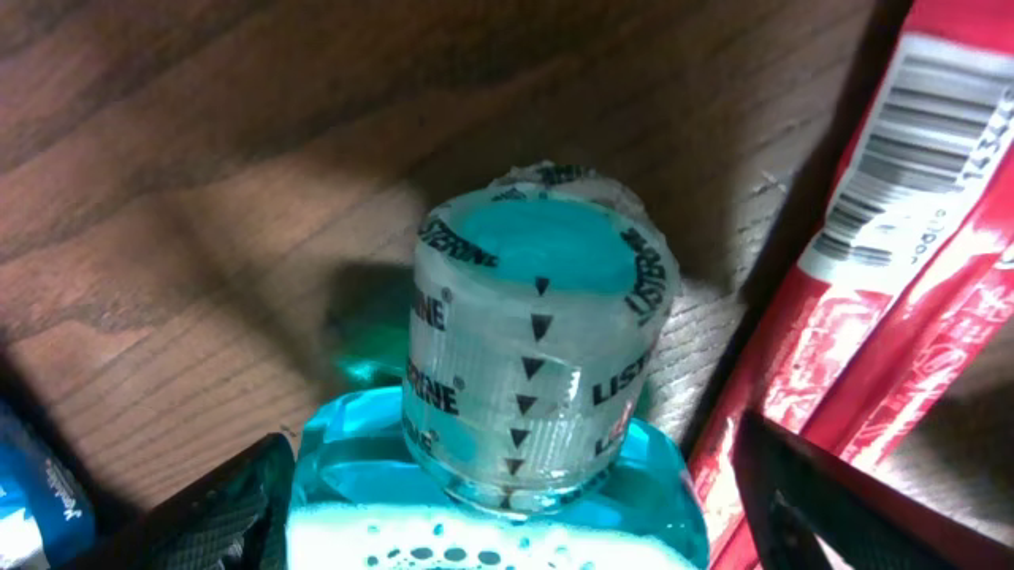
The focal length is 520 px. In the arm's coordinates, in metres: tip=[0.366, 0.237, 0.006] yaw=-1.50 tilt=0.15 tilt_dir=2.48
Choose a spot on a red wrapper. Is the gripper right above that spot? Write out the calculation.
Red wrapper: at (921, 198)
Going straight down, the gripper lands at: (509, 413)
Gap right in the picture ≈ 0.056 m
Gap up in the picture ≈ 0.053 m
Picture right, in the arm's axes = (cos(yaw), sin(yaw)) = (cos(-1.50), sin(-1.50)) = (0.071, -0.997)
Picture up, in the arm's axes = (-sin(yaw), cos(yaw)) = (0.997, 0.071)
Move = gap right * picture right + gap up * picture up = 0.056 * (0.071, -0.997) + 0.053 * (0.997, 0.071) = (0.057, -0.052) m
New position = tip + move = (0.366, 0.237) + (0.057, -0.052) = (0.423, 0.185) m
Distance to move = sqrt(0.057^2 + (-0.052)^2) = 0.077 m
Lined up (within 0.02 m)? 0.077 >= 0.02, so no
